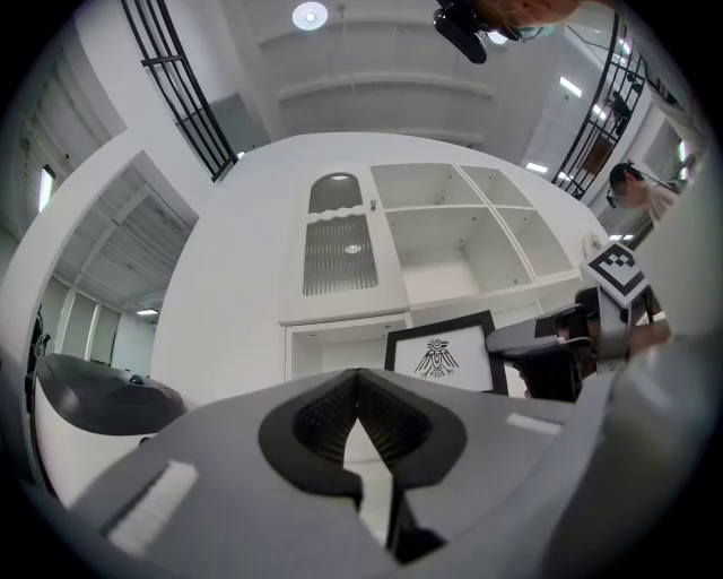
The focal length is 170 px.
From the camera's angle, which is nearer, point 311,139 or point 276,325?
point 276,325

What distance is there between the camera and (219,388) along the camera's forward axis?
0.52m

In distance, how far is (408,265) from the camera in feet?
2.27

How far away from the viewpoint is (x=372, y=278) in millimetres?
390

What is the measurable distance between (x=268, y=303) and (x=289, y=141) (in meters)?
2.18

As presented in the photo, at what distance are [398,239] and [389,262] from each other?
0.862 ft

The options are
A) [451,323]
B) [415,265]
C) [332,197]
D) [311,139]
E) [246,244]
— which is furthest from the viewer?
[311,139]

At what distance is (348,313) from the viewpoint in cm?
35.5

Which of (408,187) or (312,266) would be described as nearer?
(312,266)

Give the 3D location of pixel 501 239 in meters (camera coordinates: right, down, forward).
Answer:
(0.475, -0.161, 0.465)

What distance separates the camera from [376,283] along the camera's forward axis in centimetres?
38.3

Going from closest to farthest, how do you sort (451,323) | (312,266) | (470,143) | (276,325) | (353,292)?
(451,323)
(353,292)
(312,266)
(276,325)
(470,143)

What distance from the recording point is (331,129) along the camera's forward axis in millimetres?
2920

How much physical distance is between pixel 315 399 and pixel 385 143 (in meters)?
1.94

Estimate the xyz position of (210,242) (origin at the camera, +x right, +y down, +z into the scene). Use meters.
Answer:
(-0.997, -0.299, 0.910)

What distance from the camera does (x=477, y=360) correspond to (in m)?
0.17

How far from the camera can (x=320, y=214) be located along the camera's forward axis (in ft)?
1.65

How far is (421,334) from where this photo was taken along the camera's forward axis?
9.06 inches

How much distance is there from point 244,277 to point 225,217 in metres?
0.69

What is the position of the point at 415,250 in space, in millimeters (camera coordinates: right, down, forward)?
(236, -156, 694)

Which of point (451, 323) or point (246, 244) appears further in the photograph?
point (246, 244)

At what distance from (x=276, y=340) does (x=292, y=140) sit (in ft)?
7.76

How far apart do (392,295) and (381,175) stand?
602 millimetres
